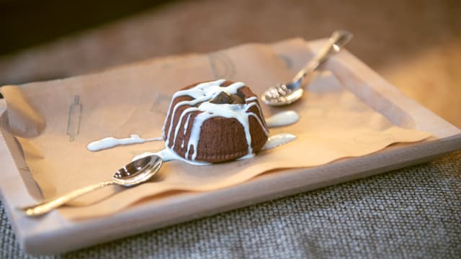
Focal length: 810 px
(1) Measure the width of the chocolate lava cake from the image. Answer in a sentence.
Solution: Width-wise, the chocolate lava cake comes in at 8.2 centimetres.
